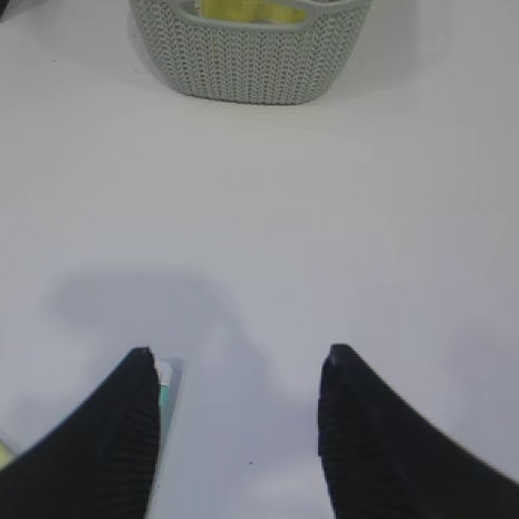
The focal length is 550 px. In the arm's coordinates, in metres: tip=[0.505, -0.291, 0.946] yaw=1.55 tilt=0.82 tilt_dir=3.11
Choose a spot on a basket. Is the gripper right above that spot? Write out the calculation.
Basket: at (236, 61)
Going straight down, the gripper lands at: (227, 427)
Offset right in the picture ≈ 0.007 m
Offset up in the picture ≈ 0.210 m
Picture right, in the arm's axes = (cos(yaw), sin(yaw)) = (cos(1.55), sin(1.55)) = (0.021, 1.000)
Picture up, in the arm's axes = (-sin(yaw), cos(yaw)) = (-1.000, 0.021)
Move = offset right × picture right + offset up × picture up = 0.007 × (0.021, 1.000) + 0.210 × (-1.000, 0.021) = (-0.210, 0.011) m
Target = tip + move = (0.505, -0.291) + (-0.210, 0.011) = (0.295, -0.280) m
Length of the move = √((-0.210)² + 0.011²) = 0.210 m
Lined up (within 0.02 m)? 0.210 ≥ 0.02, so no
